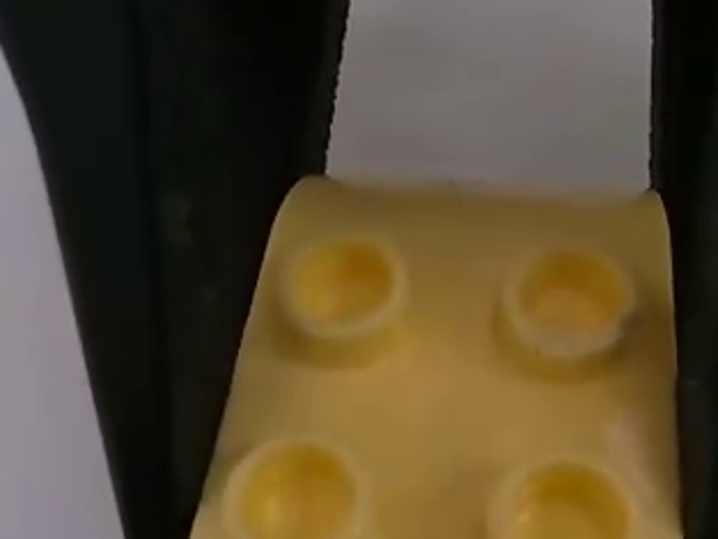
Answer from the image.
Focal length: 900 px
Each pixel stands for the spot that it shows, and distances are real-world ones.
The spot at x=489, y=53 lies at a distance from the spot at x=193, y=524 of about 0.117m.
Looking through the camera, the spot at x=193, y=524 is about 0.063m away.
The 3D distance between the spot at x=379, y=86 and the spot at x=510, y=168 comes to 0.029m.
